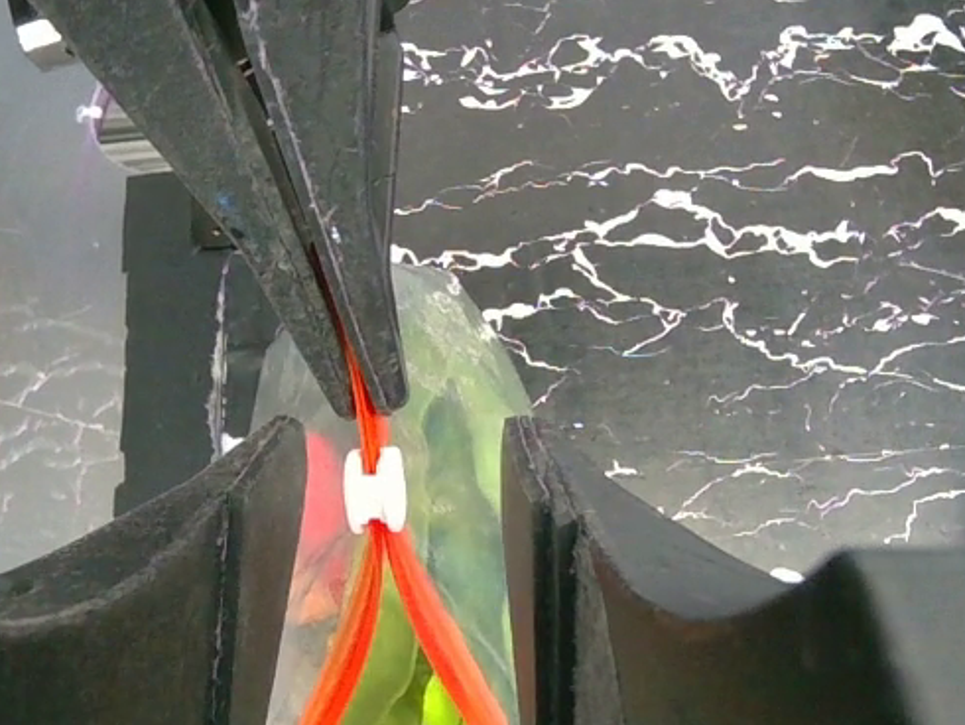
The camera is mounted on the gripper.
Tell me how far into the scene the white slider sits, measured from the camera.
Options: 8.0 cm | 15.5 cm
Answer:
15.5 cm
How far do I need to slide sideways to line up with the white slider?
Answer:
left: 0.5 cm
